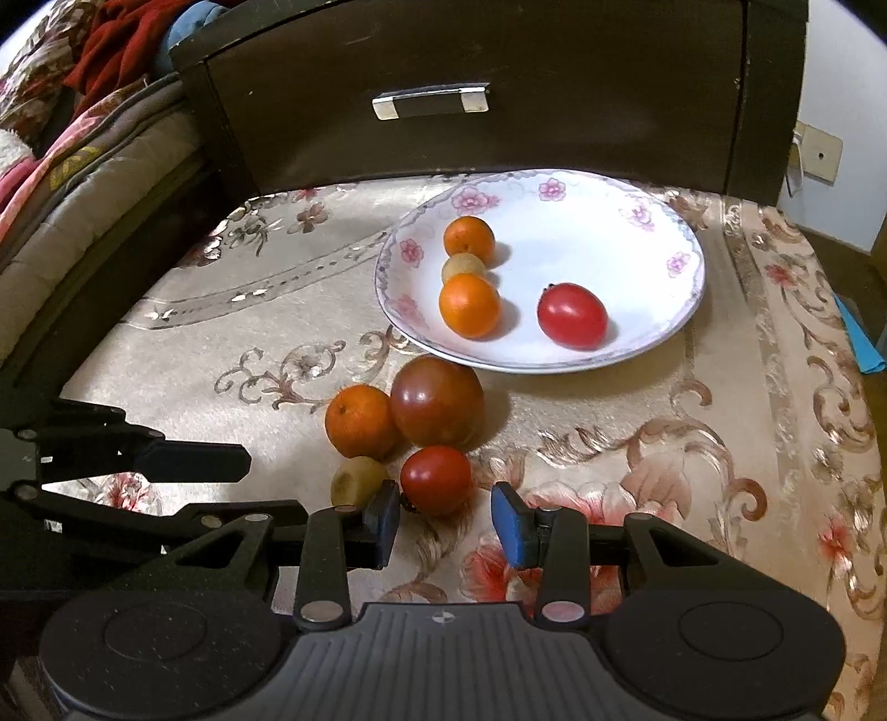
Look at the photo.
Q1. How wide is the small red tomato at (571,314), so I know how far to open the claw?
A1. ~0.034 m

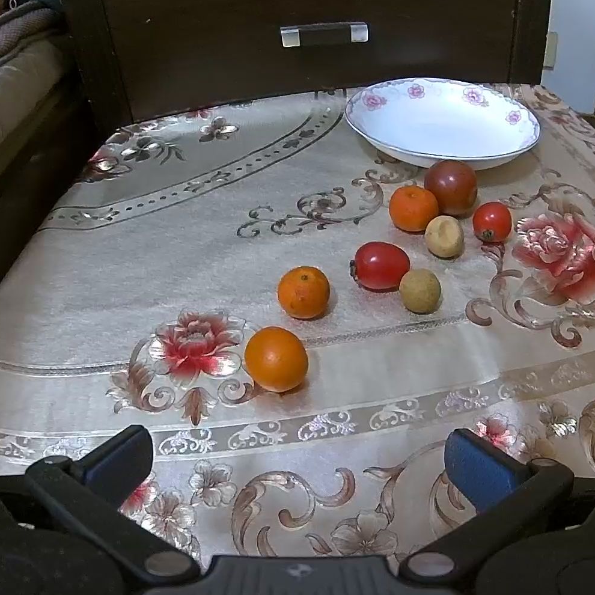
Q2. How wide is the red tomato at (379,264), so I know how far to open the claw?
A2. ~0.032 m

